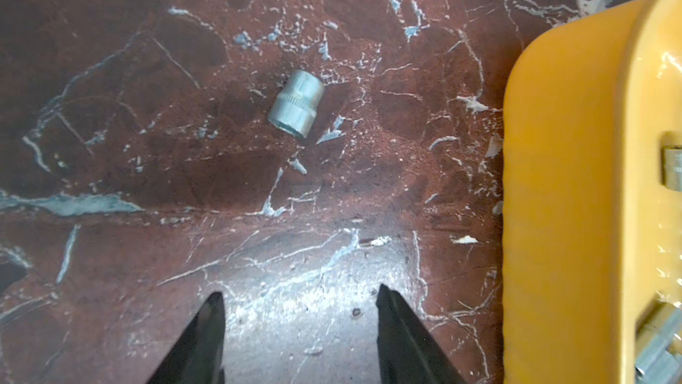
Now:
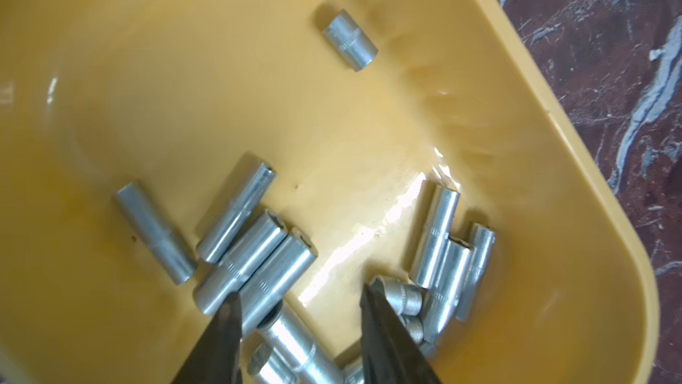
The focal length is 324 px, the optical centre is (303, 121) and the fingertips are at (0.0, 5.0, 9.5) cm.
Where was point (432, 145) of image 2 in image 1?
[679, 276]
